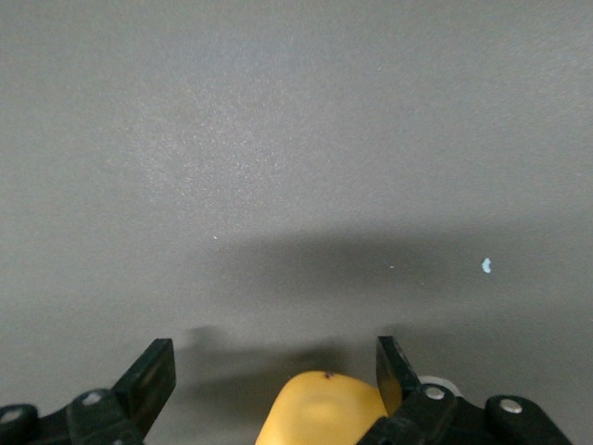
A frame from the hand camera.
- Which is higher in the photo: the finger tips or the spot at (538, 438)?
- The finger tips.
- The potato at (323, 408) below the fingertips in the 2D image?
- Yes.
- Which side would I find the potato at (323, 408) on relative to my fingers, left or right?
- Right.
